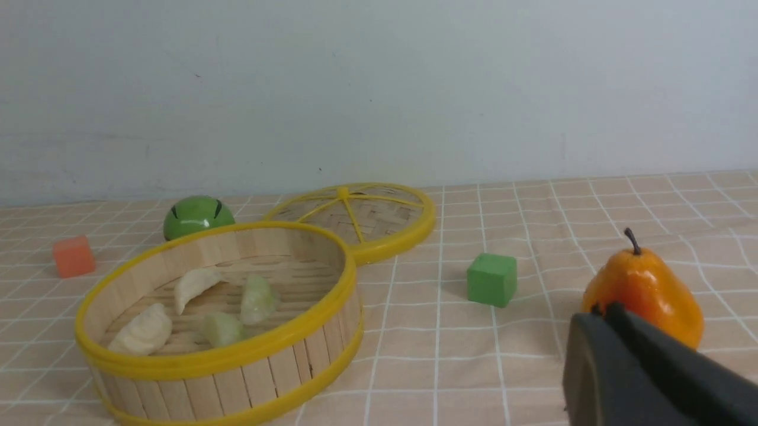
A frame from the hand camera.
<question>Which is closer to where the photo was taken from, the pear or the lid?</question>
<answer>The nearer one is the pear.</answer>
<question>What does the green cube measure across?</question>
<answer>Something like 48 mm.</answer>
